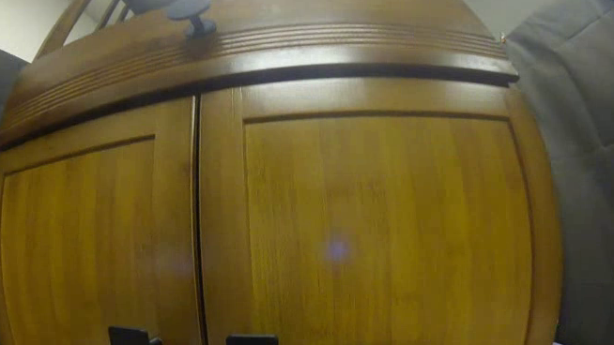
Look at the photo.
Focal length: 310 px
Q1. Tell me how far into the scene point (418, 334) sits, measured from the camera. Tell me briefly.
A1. Maybe 164 mm.

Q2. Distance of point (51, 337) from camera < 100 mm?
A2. nope

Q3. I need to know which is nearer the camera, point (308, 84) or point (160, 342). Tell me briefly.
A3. Should be point (160, 342).

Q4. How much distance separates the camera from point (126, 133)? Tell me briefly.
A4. Depth: 218 mm.

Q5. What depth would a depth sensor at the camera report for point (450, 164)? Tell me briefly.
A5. 198 mm from the camera.

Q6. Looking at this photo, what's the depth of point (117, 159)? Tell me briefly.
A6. Close to 211 mm.

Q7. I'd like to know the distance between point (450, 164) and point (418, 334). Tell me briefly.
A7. Around 133 mm, point to point.

